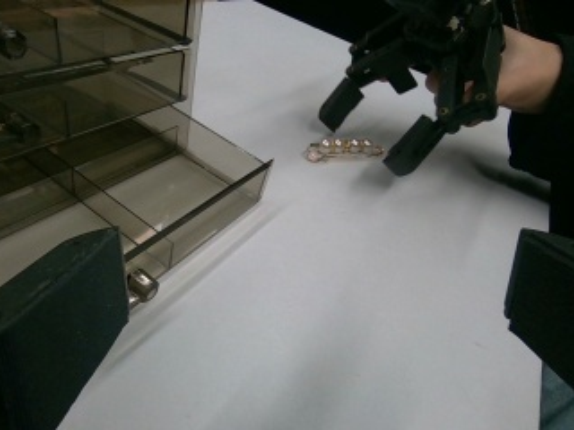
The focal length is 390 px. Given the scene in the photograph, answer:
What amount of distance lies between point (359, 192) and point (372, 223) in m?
0.03

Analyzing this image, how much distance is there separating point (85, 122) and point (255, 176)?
3.36 inches

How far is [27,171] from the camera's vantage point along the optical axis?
0.17 metres

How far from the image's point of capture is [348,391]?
0.526 ft

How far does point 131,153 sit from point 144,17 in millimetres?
74

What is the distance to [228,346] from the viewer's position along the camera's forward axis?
162 millimetres

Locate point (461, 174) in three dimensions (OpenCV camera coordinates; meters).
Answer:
(0.153, -0.035, 0.341)

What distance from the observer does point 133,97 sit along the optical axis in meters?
0.20

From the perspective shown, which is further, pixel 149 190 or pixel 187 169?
pixel 187 169

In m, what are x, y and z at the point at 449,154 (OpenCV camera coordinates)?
(0.152, -0.056, 0.366)

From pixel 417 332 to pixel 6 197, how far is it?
0.20 meters

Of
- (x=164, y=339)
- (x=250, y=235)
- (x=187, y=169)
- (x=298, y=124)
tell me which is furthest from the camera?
(x=298, y=124)

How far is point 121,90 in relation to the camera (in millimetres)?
187

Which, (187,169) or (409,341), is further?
(187,169)

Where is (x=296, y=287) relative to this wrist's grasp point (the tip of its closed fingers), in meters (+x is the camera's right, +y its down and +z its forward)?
(-0.003, 0.029, 0.082)

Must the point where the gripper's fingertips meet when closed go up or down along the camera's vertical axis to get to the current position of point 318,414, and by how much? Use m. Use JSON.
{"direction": "down", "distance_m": 0.070}

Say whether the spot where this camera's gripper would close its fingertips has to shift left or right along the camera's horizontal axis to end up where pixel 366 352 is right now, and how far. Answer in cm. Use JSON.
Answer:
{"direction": "right", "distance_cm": 2.8}

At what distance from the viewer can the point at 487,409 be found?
0.558ft

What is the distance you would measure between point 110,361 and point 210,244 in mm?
75

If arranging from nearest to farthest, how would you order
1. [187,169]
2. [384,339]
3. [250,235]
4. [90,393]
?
[90,393] → [384,339] → [250,235] → [187,169]

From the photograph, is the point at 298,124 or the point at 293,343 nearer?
the point at 293,343

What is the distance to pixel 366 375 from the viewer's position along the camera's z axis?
0.552 ft

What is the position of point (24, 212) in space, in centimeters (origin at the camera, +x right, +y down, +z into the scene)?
(-12.1, -0.1, 17.7)

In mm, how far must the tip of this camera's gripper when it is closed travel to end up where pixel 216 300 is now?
82

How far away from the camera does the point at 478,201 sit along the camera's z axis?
1.028ft

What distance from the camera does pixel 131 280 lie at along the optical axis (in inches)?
6.00

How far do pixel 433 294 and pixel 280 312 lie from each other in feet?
0.30
